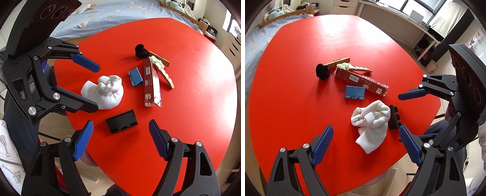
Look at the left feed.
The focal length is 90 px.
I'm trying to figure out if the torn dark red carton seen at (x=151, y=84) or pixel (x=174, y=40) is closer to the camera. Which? the torn dark red carton seen at (x=151, y=84)
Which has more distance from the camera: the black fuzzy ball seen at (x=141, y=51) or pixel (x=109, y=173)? the black fuzzy ball seen at (x=141, y=51)
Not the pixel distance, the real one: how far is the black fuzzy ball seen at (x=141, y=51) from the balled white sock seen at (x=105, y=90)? 4.9 inches
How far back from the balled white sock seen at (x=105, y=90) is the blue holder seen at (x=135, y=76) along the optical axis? 1.8 inches
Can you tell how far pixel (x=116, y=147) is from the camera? 4.7 inches
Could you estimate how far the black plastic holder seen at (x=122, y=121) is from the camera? 4.9 inches
